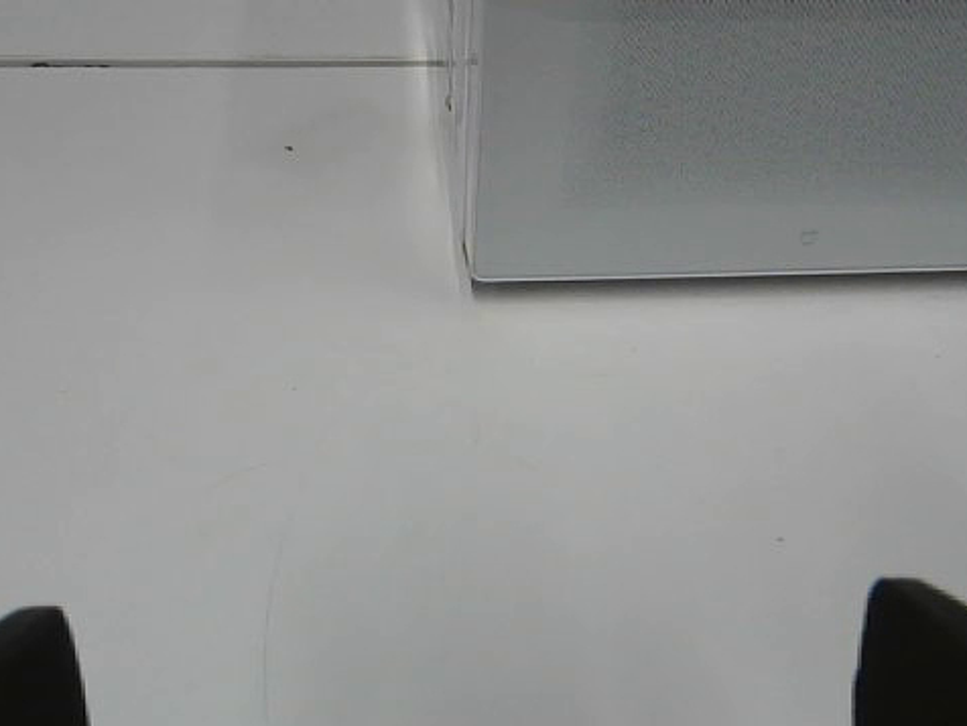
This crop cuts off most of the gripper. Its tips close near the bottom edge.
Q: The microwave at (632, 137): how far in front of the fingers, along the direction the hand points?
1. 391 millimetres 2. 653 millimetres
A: 1
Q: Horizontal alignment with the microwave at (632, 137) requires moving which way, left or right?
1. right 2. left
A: 1
